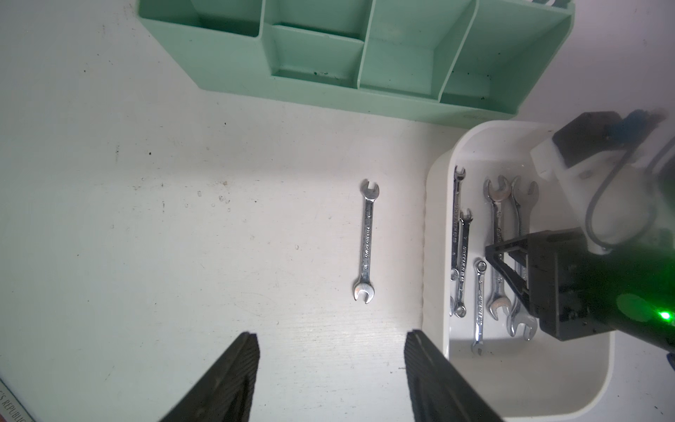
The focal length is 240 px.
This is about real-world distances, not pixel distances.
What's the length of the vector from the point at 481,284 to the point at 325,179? ~8.2 in
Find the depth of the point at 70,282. ~9.2 in
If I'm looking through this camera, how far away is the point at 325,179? ~10.1 in
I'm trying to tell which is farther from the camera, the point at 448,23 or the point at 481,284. The point at 481,284
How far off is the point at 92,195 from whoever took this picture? ~9.3 in
